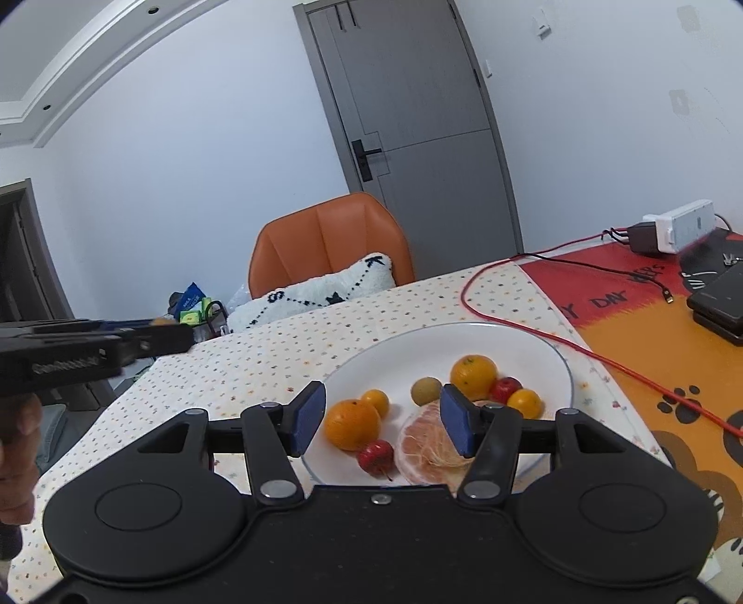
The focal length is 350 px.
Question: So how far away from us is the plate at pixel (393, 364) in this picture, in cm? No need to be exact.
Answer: 33

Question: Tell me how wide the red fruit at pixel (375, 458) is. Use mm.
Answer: 25

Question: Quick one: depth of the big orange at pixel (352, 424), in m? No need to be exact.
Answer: 0.24

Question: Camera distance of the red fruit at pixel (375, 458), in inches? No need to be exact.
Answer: 9

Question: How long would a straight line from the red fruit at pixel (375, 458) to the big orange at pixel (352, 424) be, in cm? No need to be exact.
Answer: 3

